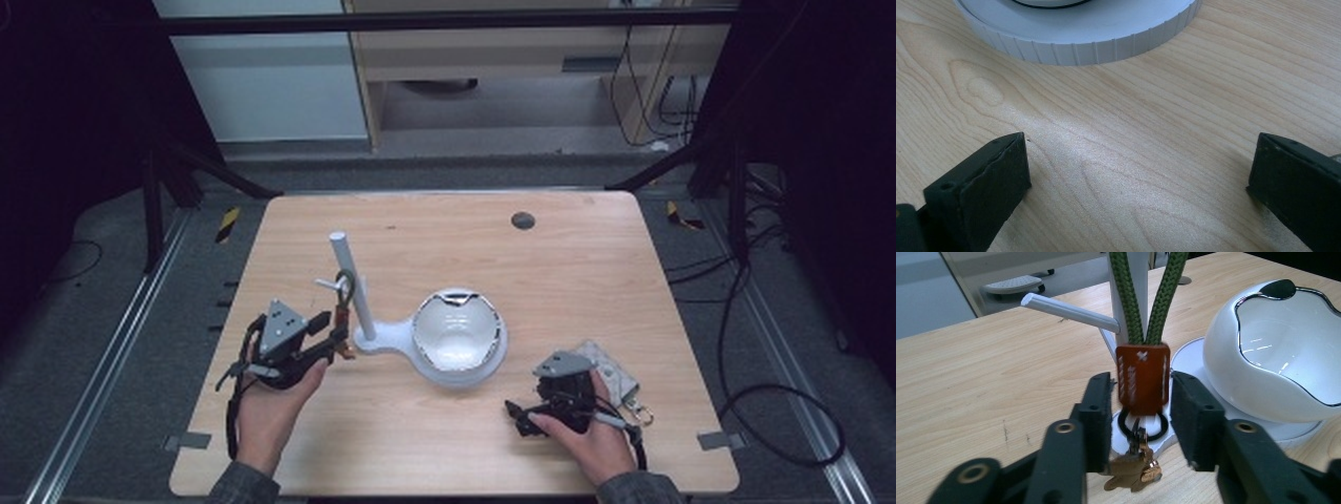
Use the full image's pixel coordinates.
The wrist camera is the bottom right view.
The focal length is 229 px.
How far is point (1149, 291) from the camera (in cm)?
45.7
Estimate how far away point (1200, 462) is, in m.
0.080
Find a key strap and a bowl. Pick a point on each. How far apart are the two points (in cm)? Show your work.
Key strap: at (1143, 378), depth: about 9.6 cm
Bowl: at (1279, 352), depth: about 24.9 cm
Offset across the image: about 16.9 cm
Depth offset = 24.9 - 9.6 = 15.3 cm
Distance = sqrt(offset across the image^2 + depth offset^2) = sqrt(16.9^2 + 15.3^2) = 22.8 cm
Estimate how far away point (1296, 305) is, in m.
0.227
